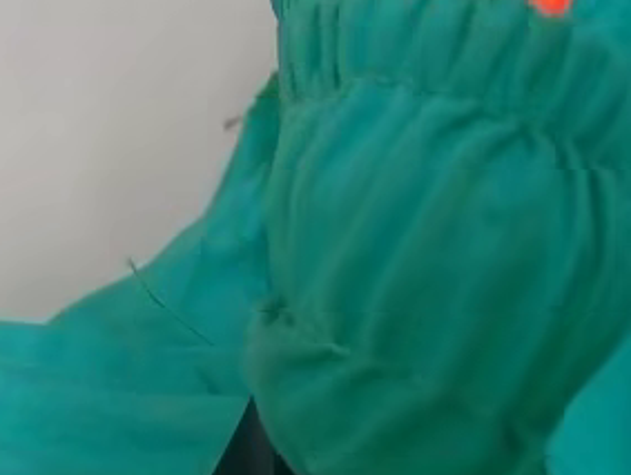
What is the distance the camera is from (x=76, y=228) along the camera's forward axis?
187 mm

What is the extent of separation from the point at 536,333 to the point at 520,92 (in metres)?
0.02

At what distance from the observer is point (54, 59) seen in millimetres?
223

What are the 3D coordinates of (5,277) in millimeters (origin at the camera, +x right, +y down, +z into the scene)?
(-64, 8, 178)

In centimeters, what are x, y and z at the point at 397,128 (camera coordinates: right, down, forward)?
(0.5, -0.7, 6.0)

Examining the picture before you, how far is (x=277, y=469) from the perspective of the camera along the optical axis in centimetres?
6.4

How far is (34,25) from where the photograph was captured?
0.23m

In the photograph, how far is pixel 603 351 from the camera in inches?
2.44

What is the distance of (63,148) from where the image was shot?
0.676 feet

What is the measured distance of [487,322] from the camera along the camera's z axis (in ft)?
0.19

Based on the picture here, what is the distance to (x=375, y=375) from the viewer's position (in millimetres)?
59

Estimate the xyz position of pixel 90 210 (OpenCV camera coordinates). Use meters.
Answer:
(-0.049, -0.006, 0.190)

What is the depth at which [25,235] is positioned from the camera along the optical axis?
7.42 inches

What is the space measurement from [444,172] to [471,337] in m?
0.01
